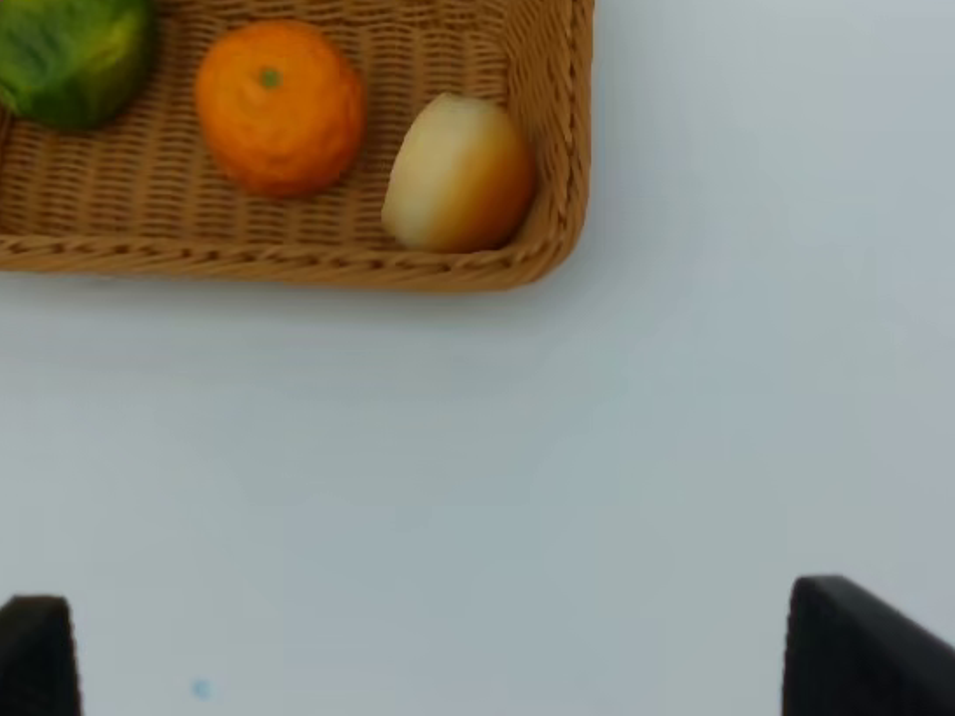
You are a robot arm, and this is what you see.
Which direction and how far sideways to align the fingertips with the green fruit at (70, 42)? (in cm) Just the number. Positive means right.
-14

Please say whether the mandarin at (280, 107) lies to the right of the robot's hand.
no

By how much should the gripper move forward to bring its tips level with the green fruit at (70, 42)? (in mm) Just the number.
373

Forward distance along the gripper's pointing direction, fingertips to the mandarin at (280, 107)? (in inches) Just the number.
14

